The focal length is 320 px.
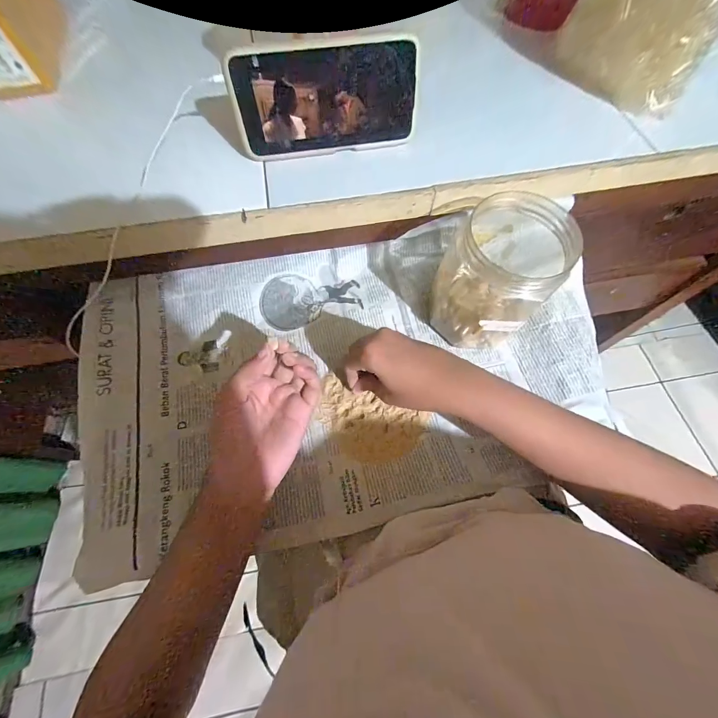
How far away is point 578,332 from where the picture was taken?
1.183 feet

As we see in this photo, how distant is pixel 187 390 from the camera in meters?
0.345

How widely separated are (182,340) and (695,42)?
1.941ft

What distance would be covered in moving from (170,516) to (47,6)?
67.5 centimetres

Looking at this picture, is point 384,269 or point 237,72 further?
point 384,269

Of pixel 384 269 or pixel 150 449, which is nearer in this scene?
pixel 150 449

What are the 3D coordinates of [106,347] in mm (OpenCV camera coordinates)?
(-271, -13, 342)

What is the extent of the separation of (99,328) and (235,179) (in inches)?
9.18

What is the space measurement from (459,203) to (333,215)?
12.7 cm

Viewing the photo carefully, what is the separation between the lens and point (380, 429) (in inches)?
13.12

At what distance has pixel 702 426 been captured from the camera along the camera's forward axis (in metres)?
0.931

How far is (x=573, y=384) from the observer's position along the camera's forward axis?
13.46 inches

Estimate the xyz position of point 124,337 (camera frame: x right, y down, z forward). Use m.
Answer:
(-0.257, -0.023, 0.348)

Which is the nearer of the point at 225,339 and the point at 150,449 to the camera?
the point at 150,449

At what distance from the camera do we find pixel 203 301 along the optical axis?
371 mm

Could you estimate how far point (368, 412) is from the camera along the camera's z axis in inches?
13.37

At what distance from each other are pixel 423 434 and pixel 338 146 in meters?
0.309

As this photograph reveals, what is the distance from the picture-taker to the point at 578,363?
1.138 feet

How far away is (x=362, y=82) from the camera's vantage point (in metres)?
0.289

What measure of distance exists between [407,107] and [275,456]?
342 millimetres

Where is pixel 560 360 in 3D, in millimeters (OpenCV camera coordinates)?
(222, 2, 352)

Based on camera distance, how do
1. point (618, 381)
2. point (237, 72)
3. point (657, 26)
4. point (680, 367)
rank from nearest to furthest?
point (237, 72) < point (657, 26) < point (680, 367) < point (618, 381)

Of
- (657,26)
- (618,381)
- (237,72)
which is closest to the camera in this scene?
(237,72)
